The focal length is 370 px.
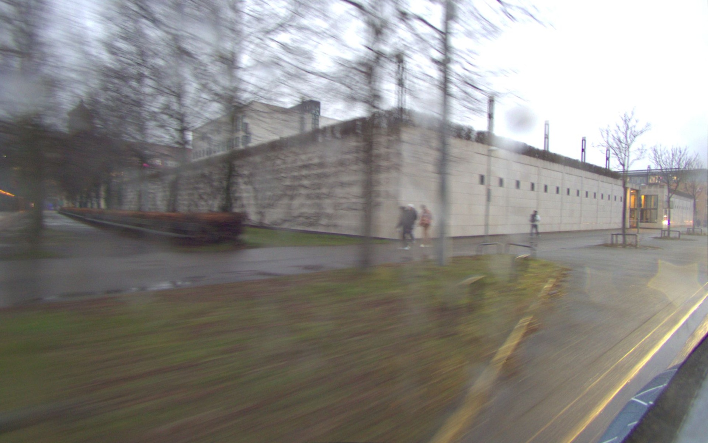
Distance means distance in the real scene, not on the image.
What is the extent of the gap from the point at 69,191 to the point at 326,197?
1381 inches

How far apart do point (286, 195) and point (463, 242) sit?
43.4 ft

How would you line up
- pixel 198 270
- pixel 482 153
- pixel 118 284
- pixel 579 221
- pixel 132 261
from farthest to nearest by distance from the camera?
1. pixel 579 221
2. pixel 482 153
3. pixel 132 261
4. pixel 198 270
5. pixel 118 284

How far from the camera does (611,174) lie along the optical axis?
38.7 metres

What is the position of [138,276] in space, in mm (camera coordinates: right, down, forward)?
(-4226, 1144, 7325)

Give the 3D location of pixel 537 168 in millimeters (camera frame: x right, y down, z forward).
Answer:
(13845, -3495, 26998)

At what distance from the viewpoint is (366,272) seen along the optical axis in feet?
23.3

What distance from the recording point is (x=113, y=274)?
7479 mm

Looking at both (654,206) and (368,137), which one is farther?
(654,206)

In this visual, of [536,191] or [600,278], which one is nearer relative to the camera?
[600,278]

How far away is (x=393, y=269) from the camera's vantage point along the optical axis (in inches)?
325

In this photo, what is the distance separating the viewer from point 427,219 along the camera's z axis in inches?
602

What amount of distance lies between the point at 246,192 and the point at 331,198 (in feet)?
38.4

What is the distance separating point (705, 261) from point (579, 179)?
22.0 meters

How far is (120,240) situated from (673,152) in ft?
115

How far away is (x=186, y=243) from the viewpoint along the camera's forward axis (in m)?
12.4

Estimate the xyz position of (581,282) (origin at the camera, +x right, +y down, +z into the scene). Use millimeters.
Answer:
(5134, 1385, 8086)

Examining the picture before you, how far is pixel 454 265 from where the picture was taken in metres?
9.14

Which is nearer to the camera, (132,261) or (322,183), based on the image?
(132,261)

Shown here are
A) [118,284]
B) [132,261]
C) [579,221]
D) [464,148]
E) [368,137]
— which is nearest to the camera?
[368,137]

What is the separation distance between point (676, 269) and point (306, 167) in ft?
60.6

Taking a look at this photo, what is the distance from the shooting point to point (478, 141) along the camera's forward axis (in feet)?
71.3

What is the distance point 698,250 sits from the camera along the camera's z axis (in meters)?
17.2
